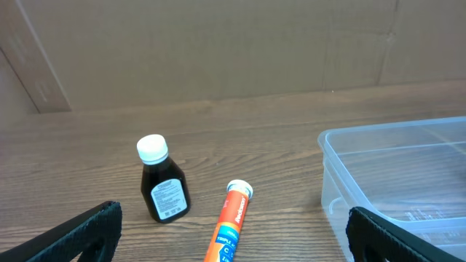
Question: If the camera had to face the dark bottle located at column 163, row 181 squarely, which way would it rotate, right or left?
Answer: left

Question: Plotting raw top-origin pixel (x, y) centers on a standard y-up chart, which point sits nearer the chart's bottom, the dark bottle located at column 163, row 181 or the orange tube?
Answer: the dark bottle

